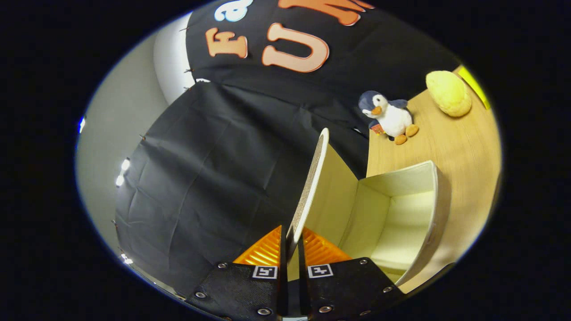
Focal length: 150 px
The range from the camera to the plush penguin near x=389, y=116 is 375 mm.
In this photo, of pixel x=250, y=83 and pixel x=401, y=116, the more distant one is pixel x=250, y=83.
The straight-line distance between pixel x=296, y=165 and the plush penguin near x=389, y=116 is 590 mm.
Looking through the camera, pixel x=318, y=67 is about 541 mm away.
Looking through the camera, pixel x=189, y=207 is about 675 mm away.
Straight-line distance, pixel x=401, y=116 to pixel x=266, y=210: 788 mm.
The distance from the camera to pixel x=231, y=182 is 765 mm.
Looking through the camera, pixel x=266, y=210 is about 752 mm away.
